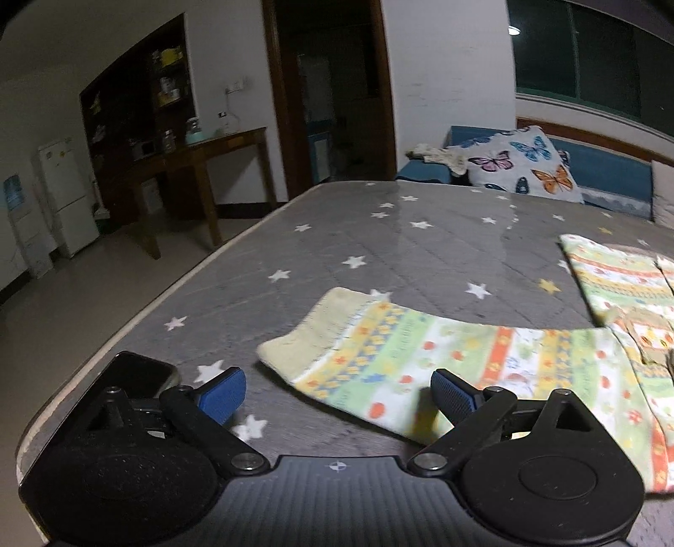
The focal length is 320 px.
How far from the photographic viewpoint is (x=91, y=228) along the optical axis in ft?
9.65

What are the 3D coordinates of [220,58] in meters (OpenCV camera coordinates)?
(-0.948, -1.898, 1.843)

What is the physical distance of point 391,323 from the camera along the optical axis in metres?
0.22

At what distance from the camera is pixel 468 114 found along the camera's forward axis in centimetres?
159.1

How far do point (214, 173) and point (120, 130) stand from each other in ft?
6.69

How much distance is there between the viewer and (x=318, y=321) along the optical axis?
0.24 metres

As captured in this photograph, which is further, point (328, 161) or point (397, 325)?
point (328, 161)

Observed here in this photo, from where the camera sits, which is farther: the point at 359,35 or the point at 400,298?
the point at 359,35

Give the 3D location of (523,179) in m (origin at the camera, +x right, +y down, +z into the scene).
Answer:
(0.878, -0.555, 1.241)

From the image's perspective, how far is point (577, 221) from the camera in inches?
15.05

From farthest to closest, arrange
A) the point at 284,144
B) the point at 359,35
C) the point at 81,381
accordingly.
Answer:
1. the point at 359,35
2. the point at 284,144
3. the point at 81,381

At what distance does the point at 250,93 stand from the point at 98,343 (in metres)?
2.04

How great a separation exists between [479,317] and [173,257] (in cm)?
243.4

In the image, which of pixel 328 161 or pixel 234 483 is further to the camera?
pixel 328 161

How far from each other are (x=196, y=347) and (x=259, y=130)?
227.9 centimetres

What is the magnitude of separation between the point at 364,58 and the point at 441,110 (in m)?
2.29

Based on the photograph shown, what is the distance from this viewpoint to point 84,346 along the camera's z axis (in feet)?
4.50

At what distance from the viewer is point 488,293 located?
0.841ft

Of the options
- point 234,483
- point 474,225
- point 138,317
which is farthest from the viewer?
point 474,225

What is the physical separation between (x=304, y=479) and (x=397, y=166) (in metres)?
2.13

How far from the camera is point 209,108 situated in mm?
2130

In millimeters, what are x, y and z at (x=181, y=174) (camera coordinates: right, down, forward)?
(-1559, -1190, 2652)

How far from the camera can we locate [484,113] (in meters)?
1.55
